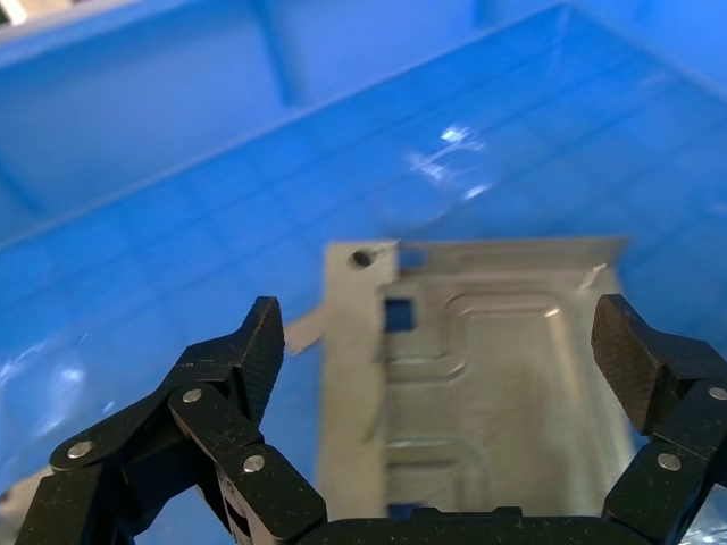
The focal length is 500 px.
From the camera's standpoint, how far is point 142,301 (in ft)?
1.106

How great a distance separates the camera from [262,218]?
0.368 m

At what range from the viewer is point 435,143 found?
0.396m

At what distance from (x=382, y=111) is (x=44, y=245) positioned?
0.278m

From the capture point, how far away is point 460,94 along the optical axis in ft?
1.406

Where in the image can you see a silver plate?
(475, 387)

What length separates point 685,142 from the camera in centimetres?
37.5

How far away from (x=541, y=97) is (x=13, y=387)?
17.34 inches

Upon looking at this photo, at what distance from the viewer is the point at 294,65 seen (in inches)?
15.53

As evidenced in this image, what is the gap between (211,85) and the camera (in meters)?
0.373

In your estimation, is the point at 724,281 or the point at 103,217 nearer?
the point at 724,281

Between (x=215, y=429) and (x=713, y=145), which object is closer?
(x=215, y=429)

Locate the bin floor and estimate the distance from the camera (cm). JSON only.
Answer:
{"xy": [145, 307], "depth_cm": 33.4}

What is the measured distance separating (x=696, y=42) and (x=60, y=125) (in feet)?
1.657

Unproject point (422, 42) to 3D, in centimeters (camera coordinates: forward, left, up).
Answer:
(44.2, -5.3, 20.6)

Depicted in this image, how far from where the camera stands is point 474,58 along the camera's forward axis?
456 millimetres

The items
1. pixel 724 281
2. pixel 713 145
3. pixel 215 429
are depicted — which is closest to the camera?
pixel 215 429

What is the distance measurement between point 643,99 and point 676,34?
75 millimetres

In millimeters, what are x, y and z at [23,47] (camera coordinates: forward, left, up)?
(302, 196, 131)
